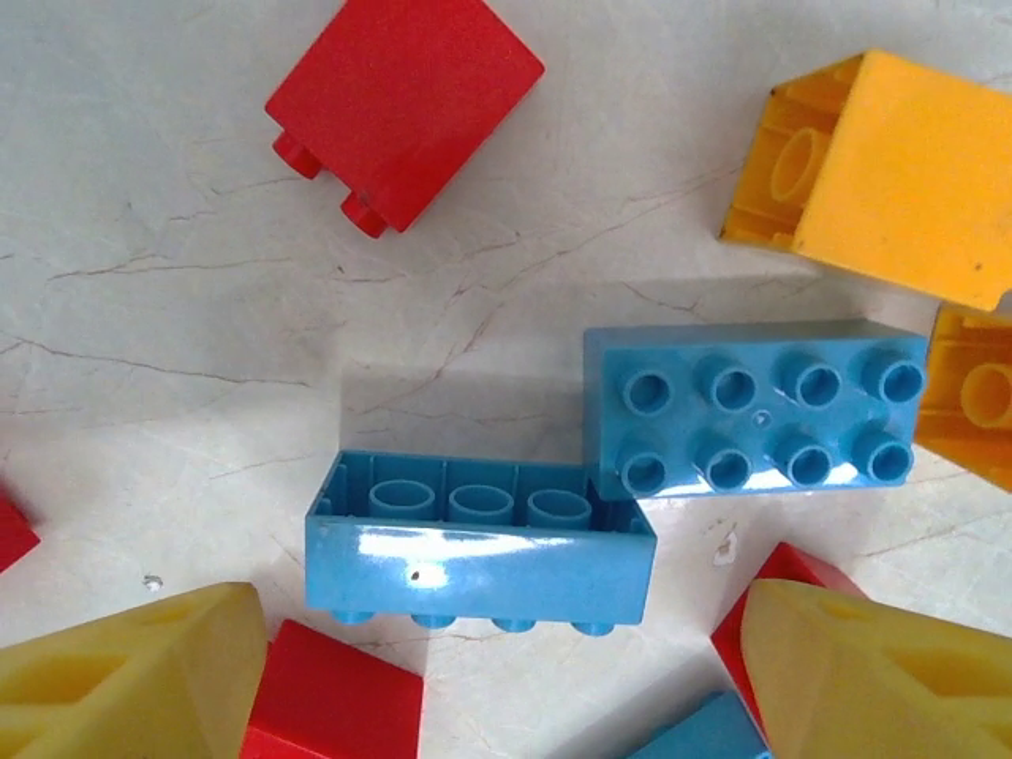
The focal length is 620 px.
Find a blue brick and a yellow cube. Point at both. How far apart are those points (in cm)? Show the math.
Blue brick: at (715, 410), depth ≈ 11.9 cm
Yellow cube: at (876, 174), depth ≈ 9.7 cm
Gap in the image plane ≈ 4.2 cm
Depth gap = 11.9 − 9.7 = 2.2 cm
Distance = √(gap in the image plane² + depth gap²) = √(4.2² + 2.2²) = 4.7 cm
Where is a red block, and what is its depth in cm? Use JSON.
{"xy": [332, 702], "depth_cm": 13.3}
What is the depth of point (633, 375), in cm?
11.3
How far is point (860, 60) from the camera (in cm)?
9.3
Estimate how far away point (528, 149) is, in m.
0.123
